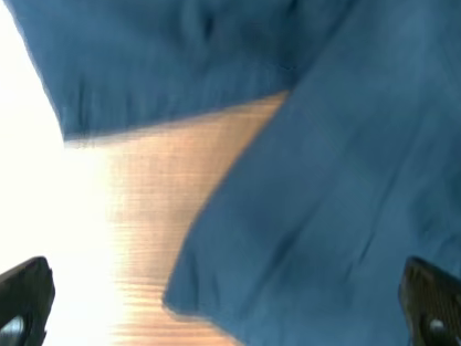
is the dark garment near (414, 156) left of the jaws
No
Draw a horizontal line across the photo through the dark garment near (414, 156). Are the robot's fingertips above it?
No
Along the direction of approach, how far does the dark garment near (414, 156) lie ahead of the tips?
Approx. 16.0 centimeters
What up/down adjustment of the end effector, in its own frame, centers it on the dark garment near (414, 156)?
4.8 centimeters down
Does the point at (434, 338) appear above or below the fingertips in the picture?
Below
